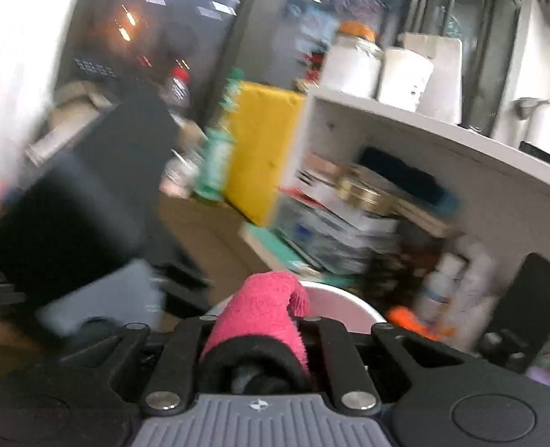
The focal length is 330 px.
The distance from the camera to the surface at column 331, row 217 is 16.4 in.
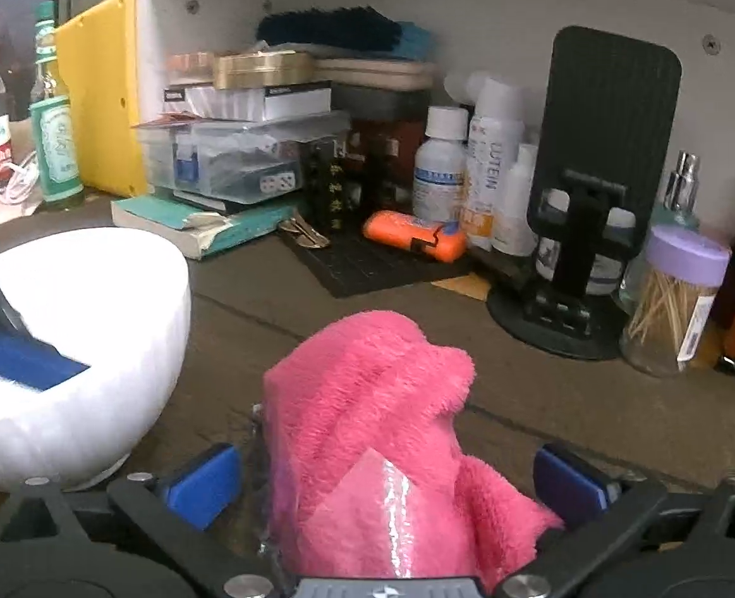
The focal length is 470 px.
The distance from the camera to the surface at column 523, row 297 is 10.6 in.
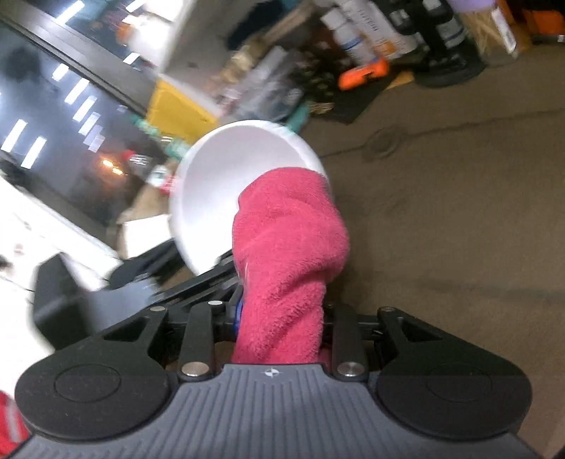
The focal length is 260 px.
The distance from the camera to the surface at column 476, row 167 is 4.9 in.
